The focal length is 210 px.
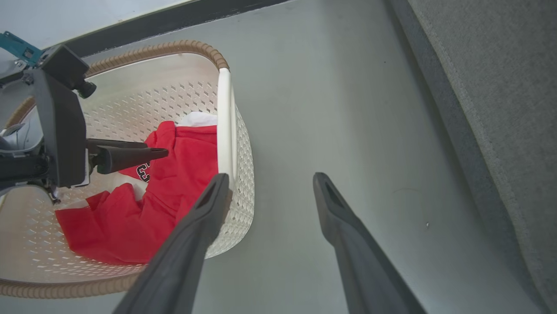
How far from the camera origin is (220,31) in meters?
0.420

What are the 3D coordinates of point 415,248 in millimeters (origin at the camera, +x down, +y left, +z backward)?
(84, -156, -238)

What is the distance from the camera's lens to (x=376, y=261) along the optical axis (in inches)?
2.52

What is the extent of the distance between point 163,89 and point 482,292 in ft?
1.428

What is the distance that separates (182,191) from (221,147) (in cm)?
15.8

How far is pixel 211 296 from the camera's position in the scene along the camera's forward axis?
26.9cm

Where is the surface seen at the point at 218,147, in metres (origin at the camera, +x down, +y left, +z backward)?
(-0.019, 0.043, -0.149)

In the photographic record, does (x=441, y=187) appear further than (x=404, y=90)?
No

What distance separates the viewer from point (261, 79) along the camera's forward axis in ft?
1.178

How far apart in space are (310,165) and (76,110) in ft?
0.811

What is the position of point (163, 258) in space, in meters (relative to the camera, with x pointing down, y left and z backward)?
(0.025, 0.035, -0.063)

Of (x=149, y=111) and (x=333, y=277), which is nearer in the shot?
(x=333, y=277)

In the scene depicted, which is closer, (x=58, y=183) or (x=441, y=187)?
(x=58, y=183)

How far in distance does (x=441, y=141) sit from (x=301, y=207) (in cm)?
20.0

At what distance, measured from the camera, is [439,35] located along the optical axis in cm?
18.3

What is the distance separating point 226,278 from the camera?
10.70 inches

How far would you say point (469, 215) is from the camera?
0.771ft

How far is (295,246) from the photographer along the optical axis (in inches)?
10.50

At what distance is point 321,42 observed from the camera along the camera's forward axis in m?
0.356

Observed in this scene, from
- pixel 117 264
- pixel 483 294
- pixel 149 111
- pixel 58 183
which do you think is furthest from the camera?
pixel 149 111

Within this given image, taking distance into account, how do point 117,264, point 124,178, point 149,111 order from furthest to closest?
point 124,178 > point 149,111 > point 117,264

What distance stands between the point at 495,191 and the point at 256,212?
0.789 ft

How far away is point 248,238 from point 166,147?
0.571ft
